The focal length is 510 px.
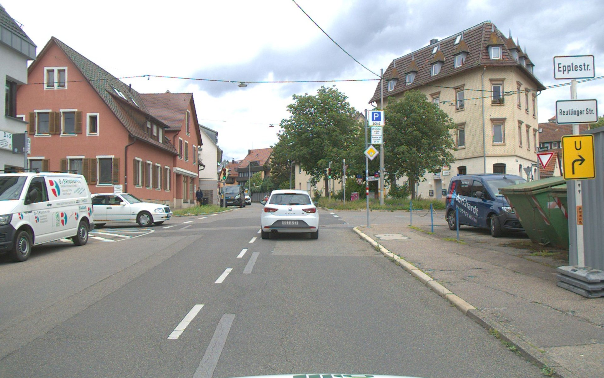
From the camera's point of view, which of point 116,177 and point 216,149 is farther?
point 216,149

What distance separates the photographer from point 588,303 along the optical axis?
6.27 meters

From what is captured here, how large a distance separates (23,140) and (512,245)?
1454 cm

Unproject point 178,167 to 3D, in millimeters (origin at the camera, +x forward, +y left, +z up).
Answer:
(40583, 10275, 1381)

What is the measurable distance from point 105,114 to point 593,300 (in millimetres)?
29455

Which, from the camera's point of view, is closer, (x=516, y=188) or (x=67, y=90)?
(x=516, y=188)

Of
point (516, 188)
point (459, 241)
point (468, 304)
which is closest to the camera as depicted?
point (468, 304)

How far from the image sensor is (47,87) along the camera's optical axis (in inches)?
1223

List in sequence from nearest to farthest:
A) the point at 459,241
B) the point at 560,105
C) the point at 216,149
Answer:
1. the point at 560,105
2. the point at 459,241
3. the point at 216,149

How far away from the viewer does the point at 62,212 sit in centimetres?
1299

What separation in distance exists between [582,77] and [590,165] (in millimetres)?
1169

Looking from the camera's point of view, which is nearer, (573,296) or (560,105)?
(573,296)

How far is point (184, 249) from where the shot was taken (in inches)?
509

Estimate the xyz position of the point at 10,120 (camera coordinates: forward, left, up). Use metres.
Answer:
(18.12, 10.57, 2.22)

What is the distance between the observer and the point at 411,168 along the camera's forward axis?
36.2 meters

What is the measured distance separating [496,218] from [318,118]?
33.2m

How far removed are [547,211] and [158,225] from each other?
1667 cm

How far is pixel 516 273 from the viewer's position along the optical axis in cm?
839

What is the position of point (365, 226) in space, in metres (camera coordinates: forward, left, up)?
(19.66, -2.26, -1.49)

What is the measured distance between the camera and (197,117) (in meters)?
45.9

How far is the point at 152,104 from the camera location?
43196mm

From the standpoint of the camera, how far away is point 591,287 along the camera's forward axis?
6.63 metres

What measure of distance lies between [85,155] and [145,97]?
1443 cm
